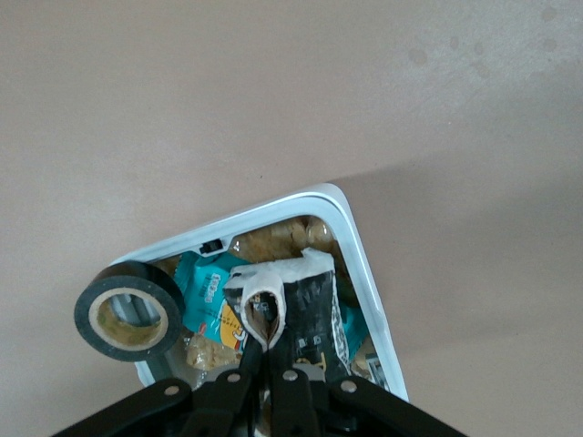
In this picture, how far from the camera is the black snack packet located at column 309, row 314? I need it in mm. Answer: Estimated at 176mm.
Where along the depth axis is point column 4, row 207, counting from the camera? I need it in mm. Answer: 337mm.
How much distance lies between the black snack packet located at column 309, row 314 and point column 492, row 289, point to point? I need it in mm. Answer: The distance is about 188mm.
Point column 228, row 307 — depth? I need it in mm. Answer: About 200mm.
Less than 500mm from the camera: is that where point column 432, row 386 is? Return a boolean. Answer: True
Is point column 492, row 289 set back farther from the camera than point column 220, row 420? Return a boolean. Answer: True
